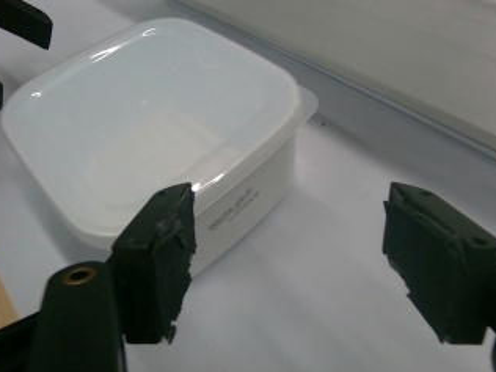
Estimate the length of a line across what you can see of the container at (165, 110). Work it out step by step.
Physical span ≈ 12.7 cm
Edge pixels: (86, 50), (252, 226)
Span in pixels = √((252 - 86)² + (226 - 50)²) = 242 px
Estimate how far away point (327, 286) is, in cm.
16.3
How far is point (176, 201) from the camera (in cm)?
8.6
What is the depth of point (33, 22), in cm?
22.6
